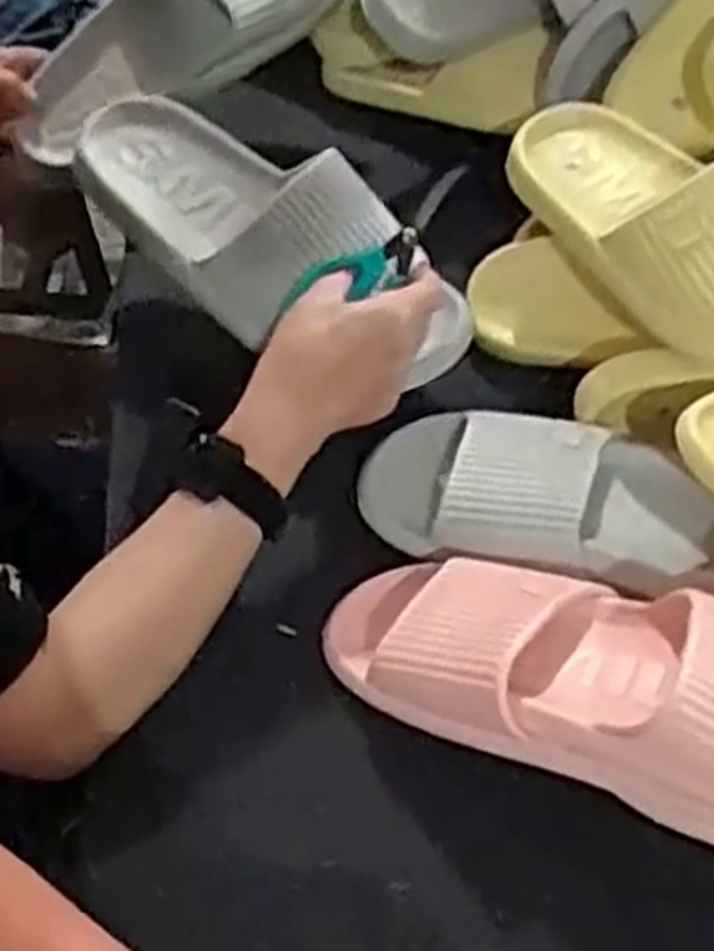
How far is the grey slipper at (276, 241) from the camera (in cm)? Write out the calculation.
Edges: (128, 98), (434, 379)
Physical span parallel to the image plane ≈ 27.0 cm
Span in pixels = √((434 − 128)² + (379 − 98)²) = 415 px
Focal length ≈ 1120 px
Depth = focal length × physical span / span in pixels = 1120 × 27.0 / 415 = 72.9 cm
